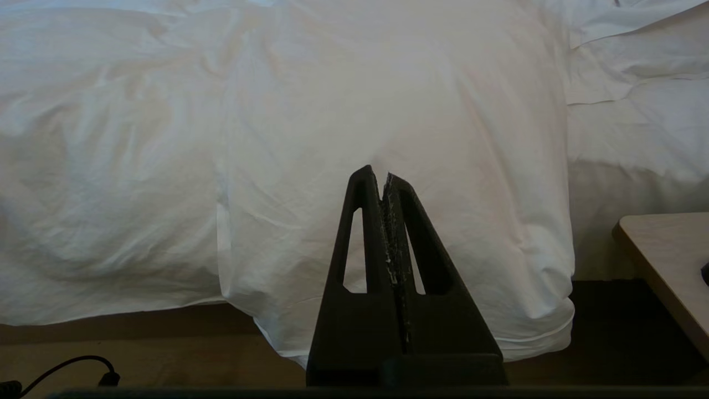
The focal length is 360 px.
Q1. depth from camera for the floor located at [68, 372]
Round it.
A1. The camera is 78 centimeters from the floor located at [68, 372].

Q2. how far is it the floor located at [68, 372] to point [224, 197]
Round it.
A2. Just about 73 centimeters.

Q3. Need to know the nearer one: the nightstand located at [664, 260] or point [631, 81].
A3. The nightstand located at [664, 260], it seems.

